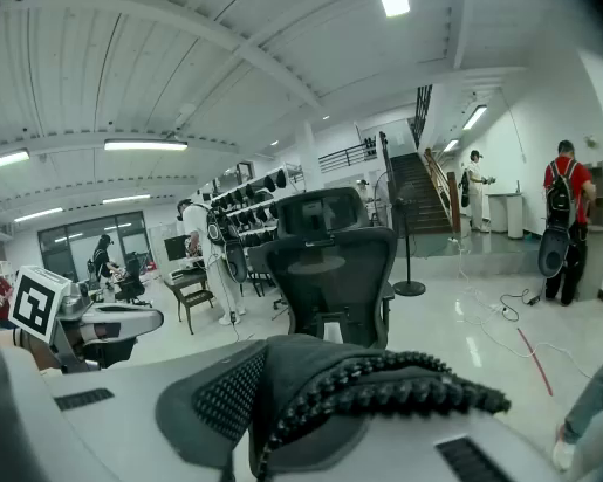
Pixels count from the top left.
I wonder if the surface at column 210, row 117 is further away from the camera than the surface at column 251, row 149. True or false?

false

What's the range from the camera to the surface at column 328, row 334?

about 0.73 m

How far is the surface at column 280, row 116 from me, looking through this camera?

about 2.76 m

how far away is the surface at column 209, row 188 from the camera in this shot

about 6.98 m

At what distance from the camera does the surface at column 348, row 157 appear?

about 7.68 m

